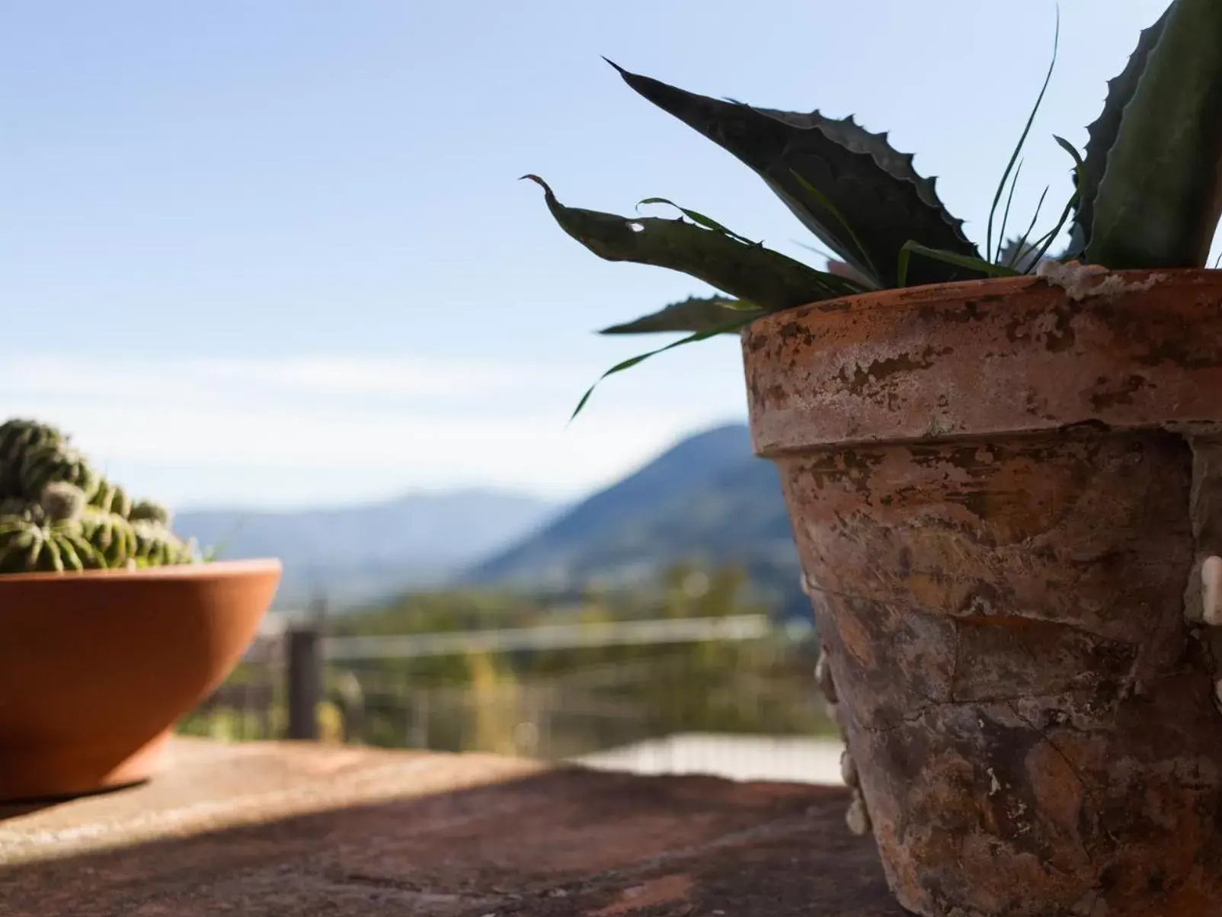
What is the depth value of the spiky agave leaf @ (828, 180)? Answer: approx. 0.69 m
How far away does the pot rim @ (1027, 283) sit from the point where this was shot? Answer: approx. 0.65 m
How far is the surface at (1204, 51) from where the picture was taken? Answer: approx. 0.62 m
